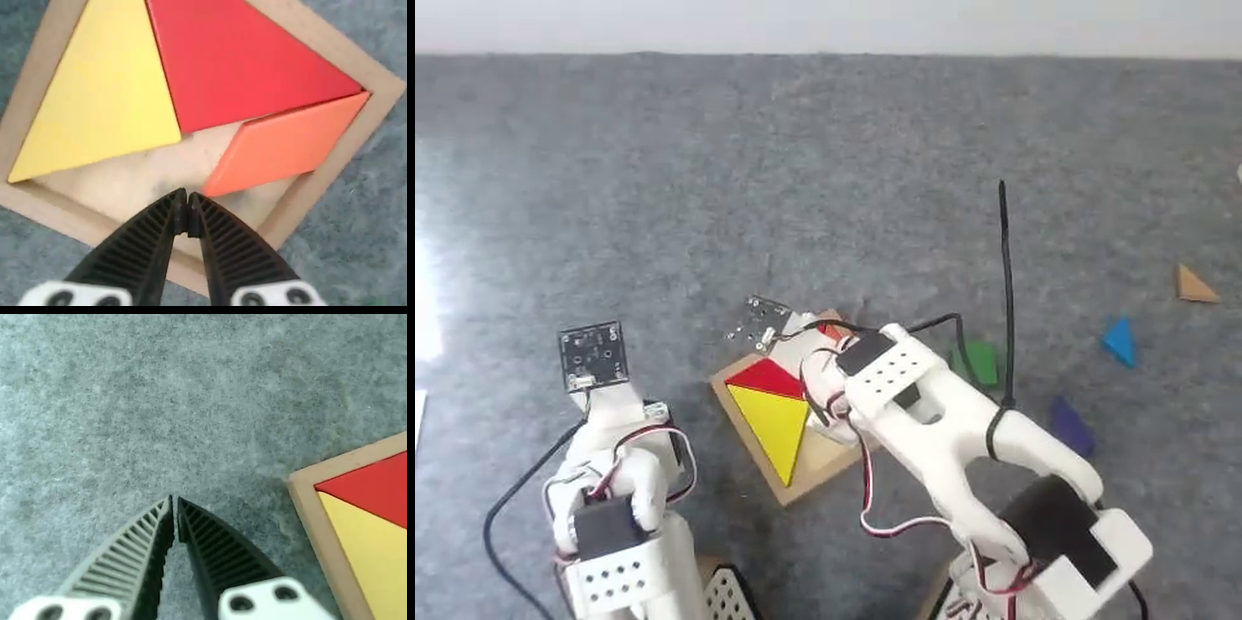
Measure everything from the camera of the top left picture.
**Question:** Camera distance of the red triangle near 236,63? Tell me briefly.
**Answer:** The red triangle near 236,63 sits about 0.112 meters away.

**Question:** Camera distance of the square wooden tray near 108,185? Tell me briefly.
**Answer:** The square wooden tray near 108,185 sits about 0.130 meters away.

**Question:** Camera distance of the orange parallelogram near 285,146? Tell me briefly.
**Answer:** The orange parallelogram near 285,146 sits about 0.124 meters away.

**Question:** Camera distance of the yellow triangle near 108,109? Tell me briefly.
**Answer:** The yellow triangle near 108,109 sits about 0.114 meters away.

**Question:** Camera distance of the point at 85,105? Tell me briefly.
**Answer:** The point at 85,105 sits about 0.114 meters away.

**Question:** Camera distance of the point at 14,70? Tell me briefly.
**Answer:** The point at 14,70 sits about 0.113 meters away.

